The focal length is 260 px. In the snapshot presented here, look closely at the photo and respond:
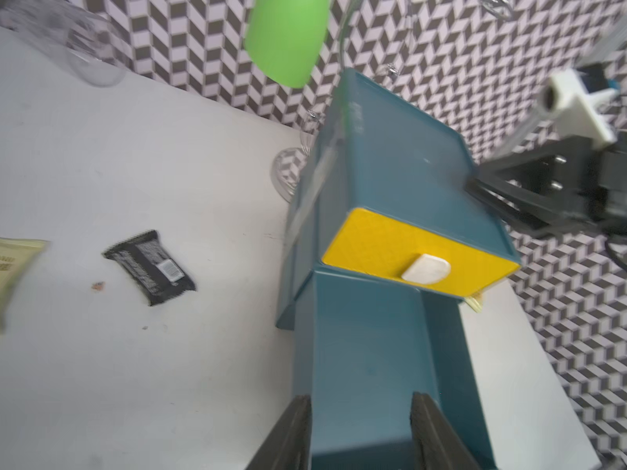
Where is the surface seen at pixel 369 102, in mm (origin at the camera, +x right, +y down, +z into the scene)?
(58, -126, 266)

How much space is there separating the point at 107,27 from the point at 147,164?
9.43 inches

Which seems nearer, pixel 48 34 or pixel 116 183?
pixel 116 183

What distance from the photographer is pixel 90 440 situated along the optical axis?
233 mm

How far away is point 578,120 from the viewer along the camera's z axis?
0.22 m

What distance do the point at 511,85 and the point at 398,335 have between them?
2.182 ft

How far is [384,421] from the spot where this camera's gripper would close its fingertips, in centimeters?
22.3

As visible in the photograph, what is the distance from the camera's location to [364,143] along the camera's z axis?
220 mm

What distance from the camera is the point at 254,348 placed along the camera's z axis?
0.32 metres

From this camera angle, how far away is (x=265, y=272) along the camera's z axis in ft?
1.26

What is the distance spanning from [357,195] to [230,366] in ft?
0.78

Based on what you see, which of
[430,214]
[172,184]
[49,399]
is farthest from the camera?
[172,184]

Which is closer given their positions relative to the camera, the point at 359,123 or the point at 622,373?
the point at 359,123

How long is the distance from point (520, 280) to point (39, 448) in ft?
3.13

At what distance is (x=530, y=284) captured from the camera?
2.267 ft

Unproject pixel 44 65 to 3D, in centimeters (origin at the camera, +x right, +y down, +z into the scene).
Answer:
(-38.8, -23.0, 42.3)

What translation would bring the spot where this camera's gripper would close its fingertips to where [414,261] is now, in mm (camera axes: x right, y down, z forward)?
(78, -31, 125)

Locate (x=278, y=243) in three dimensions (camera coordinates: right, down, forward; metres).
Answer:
(-0.053, 0.013, 0.421)

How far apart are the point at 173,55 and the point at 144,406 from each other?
0.52m

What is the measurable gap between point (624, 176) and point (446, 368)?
9.33 inches

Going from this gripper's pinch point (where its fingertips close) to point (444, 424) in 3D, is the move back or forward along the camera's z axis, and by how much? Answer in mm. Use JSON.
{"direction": "back", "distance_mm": 26}

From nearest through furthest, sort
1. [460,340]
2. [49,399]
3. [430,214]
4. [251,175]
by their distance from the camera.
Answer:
[430,214], [49,399], [460,340], [251,175]

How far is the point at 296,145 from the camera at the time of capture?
0.59 metres

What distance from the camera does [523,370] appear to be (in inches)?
20.39

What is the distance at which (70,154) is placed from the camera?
0.36 metres

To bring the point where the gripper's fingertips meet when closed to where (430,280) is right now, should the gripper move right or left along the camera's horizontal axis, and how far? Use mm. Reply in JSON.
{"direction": "right", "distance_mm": 100}

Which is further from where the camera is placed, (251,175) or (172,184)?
(251,175)
